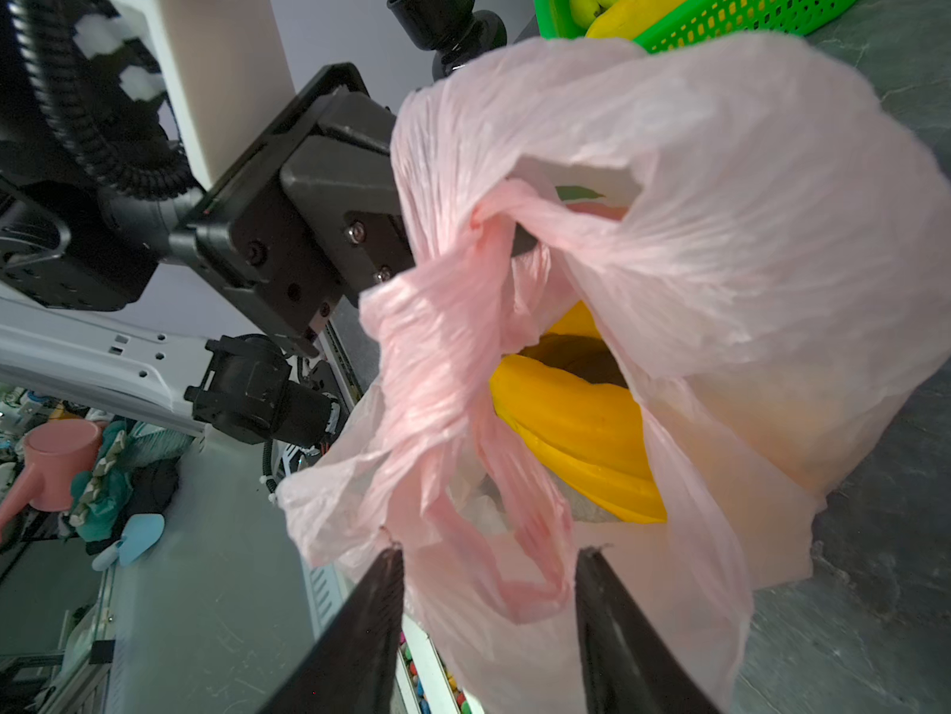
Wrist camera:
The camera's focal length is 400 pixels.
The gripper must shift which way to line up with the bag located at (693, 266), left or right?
right
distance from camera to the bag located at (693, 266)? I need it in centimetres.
approx. 6.3 centimetres
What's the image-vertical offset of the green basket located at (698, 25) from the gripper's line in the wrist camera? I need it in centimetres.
up 15.4 centimetres
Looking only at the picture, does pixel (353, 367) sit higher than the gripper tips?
yes
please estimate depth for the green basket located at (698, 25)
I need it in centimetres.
approx. 29.4 centimetres
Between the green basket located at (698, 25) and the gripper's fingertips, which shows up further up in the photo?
the green basket located at (698, 25)
